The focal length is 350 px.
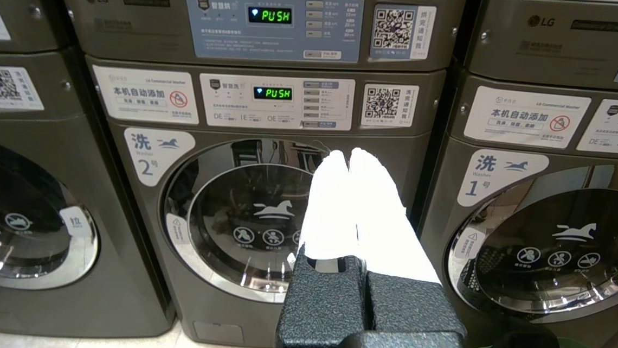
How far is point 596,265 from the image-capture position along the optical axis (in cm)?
86.1

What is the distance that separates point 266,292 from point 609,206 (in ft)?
2.839

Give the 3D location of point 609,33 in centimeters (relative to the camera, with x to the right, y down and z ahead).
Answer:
(47.2, -22.0, 53.7)

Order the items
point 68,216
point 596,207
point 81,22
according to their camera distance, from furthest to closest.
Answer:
point 68,216 > point 596,207 > point 81,22

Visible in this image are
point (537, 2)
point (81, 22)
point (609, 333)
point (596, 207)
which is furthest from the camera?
point (609, 333)

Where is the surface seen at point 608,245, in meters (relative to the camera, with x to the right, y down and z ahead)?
(0.725, 0.173, 0.822)

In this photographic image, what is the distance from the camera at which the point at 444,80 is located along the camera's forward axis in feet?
2.192

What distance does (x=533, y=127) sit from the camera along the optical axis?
25.52 inches

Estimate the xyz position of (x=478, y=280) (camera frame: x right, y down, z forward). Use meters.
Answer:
(0.449, 0.282, 0.913)

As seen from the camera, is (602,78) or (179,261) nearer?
(602,78)

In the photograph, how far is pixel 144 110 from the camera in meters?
0.698

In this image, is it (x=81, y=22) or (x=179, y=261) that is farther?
(x=179, y=261)

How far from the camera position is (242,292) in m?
1.012

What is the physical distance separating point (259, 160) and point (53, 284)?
793 mm

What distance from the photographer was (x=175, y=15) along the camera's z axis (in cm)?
58.1

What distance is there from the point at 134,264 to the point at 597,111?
116.2 centimetres

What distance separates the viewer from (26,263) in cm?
101.5

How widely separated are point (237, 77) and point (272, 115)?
0.095 m

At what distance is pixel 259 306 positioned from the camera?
1059 millimetres

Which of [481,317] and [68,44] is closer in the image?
[68,44]

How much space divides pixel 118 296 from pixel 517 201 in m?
1.149

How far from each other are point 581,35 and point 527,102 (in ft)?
0.416

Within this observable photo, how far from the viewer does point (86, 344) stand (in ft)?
4.053
